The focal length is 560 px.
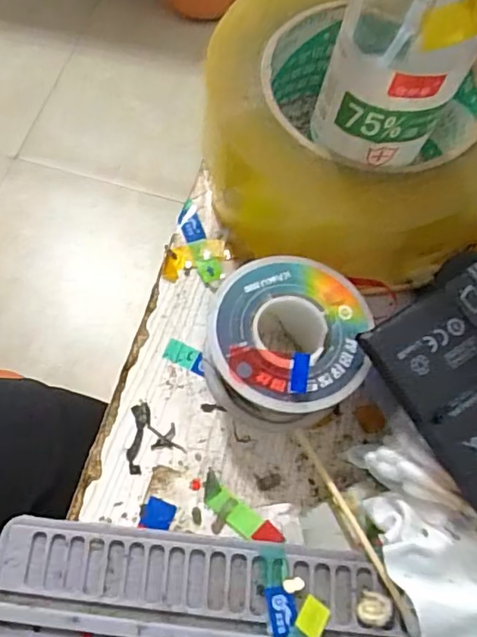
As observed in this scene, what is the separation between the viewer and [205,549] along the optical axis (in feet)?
0.590

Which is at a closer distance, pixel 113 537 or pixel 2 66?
pixel 113 537

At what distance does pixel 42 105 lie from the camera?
46.76 inches

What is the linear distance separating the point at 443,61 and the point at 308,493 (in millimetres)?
139

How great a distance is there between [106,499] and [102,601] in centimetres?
3.2

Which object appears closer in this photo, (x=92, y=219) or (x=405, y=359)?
(x=405, y=359)

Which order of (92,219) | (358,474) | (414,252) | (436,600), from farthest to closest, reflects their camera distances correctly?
1. (92,219)
2. (414,252)
3. (358,474)
4. (436,600)

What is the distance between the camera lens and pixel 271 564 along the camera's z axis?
0.180 meters

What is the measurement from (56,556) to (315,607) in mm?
83

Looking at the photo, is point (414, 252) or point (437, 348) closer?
point (437, 348)

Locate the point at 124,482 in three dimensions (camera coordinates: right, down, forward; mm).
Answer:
(-40, 57, 191)

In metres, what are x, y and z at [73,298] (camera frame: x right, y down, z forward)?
(-0.305, -0.036, 1.015)

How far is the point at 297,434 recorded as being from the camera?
20.5cm

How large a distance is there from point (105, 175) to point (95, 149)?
0.067 meters

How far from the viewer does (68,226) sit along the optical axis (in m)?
1.070

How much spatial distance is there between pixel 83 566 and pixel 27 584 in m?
0.018

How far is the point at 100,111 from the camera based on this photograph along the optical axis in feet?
3.968

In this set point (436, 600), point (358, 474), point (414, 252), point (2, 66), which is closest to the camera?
point (436, 600)

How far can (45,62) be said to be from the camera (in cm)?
124.0

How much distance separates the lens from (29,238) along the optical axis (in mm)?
1048

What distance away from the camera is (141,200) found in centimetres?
111.4

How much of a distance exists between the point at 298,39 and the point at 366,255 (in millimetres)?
92

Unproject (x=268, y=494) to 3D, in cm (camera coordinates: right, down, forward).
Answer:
(1.0, 6.1, 19.6)
